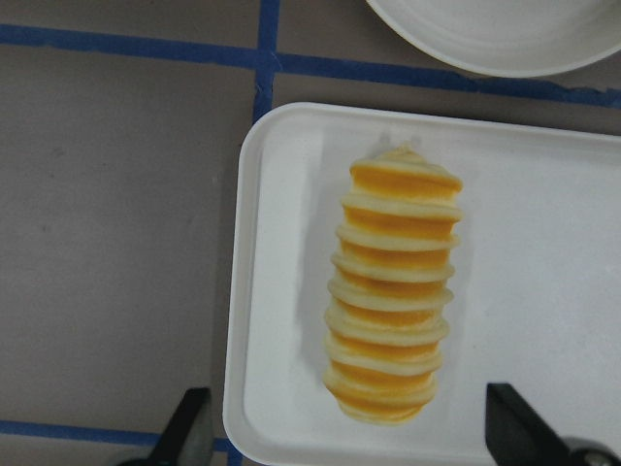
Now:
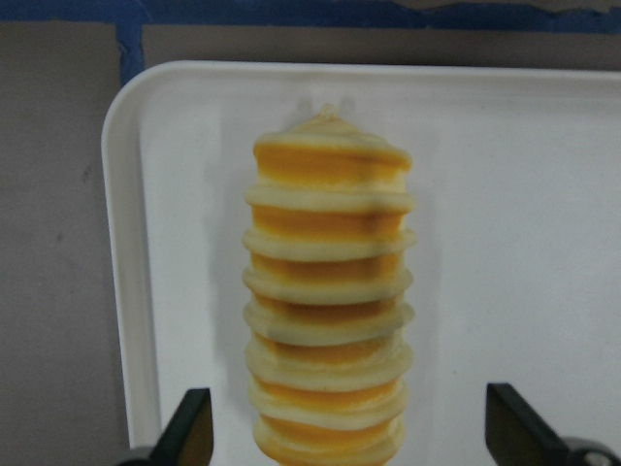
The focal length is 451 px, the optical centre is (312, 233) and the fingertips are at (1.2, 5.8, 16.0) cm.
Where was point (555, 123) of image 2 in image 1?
[563, 167]
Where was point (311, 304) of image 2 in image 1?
[388, 280]
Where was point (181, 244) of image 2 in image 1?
[281, 233]
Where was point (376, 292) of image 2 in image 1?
[431, 276]
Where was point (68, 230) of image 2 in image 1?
[196, 217]
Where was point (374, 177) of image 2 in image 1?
[438, 194]
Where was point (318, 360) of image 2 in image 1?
[386, 322]
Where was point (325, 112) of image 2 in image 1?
[403, 146]
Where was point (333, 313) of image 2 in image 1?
[401, 288]
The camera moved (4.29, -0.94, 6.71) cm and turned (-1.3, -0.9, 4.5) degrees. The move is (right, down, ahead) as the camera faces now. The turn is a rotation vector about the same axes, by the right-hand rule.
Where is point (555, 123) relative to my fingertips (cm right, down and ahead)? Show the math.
In image 1: (563, 167)
Lens distortion: small
Corrected for the turn = (563, 167) rotated by (1.3, 0.9, -4.5) degrees = (567, 136)
Shift in y = 136 - 123 = 13 px
Pixels from centre = 136 - 233 = -97 px
Depth = (focal length * move down - pixels from centre * move ahead) / shift = (451 * (-0.94) - (-97) * 6.71) / 13 = (-423.94 - (-650.87)) / 13 = 226.93 / 13 = 17.5 cm
Right of the camera = (x - centre x) * depth / focal length = (555 - 312) * 17.5 / 451 = 9.4 cm
Down from the camera = (y - centre y) * depth / focal length = (123 - 233) * 17.5 / 451 = -4.3 cm
From the fingertips = (right, down, depth) - fingertips = (9.4, -4.3, 17.5) - (1.2, 5.8, 16.0) = (8.2, -10.1, 1.5) cm
Between the fingers? no
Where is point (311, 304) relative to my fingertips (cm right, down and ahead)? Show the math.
In image 1: (388, 280)
Lens distortion: small
Corrected for the turn = (388, 280) rotated by (1.3, 0.9, -4.5) degrees = (398, 263)
Shift in x = 398 - 311 = 87 px
Pixels from centre = 398 - 312 = 86 px
Depth = (focal length * move right - pixels from centre * move ahead) / shift = (451 * 4.29 - 86 * 6.71) / 87 = (1934.79 - 577.06) / 87 = 1357.73 / 87 = 15.6 cm
Right of the camera = (x - centre x) * depth / focal length = (311 - 312) * 15.6 / 451 = 0.0 cm
Down from the camera = (y - centre y) * depth / focal length = (304 - 233) * 15.6 / 451 = 2.5 cm
From the fingertips = (right, down, depth) - fingertips = (0.0, 2.5, 15.6) - (1.2, 5.8, 16.0) = (-1.2, -3.3, -0.4) cm
Between the fingers? no
